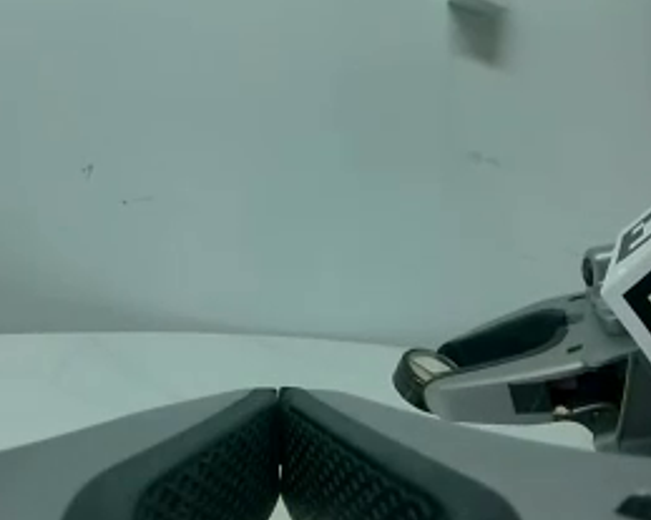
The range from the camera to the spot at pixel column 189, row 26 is 44 cm.
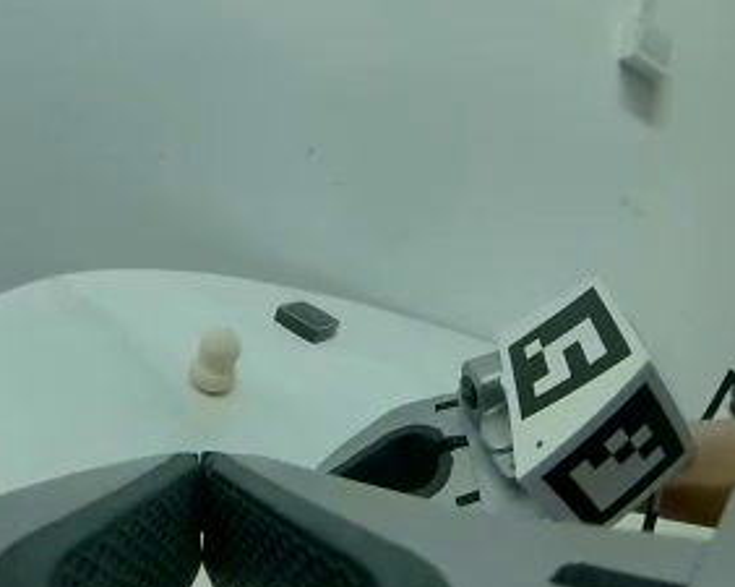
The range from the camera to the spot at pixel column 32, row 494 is 6 cm.
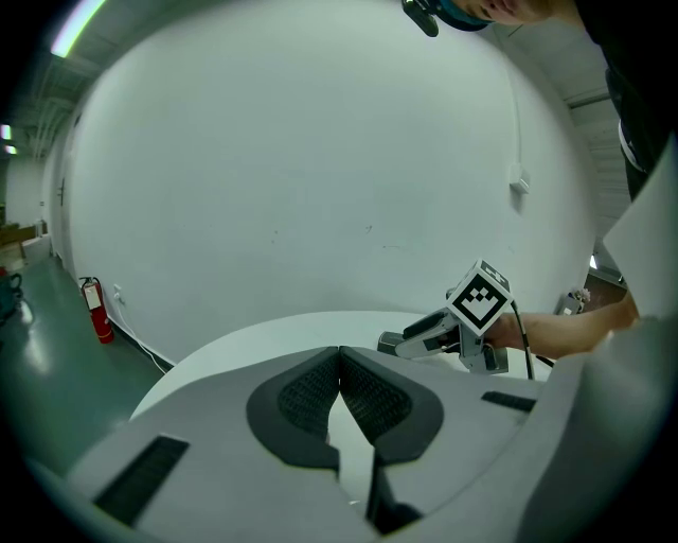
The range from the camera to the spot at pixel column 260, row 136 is 35 cm.
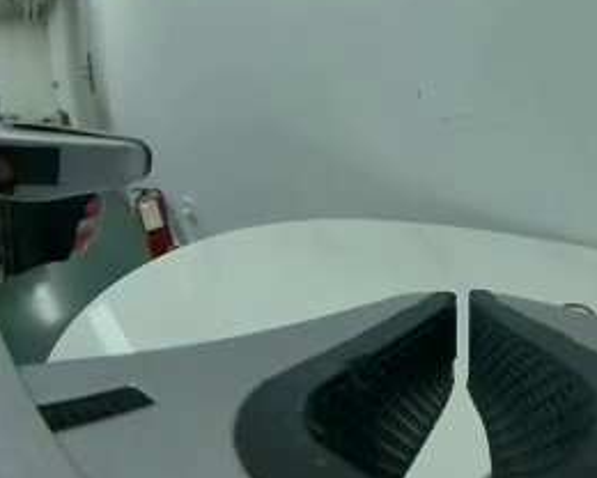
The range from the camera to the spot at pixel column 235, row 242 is 67 cm.
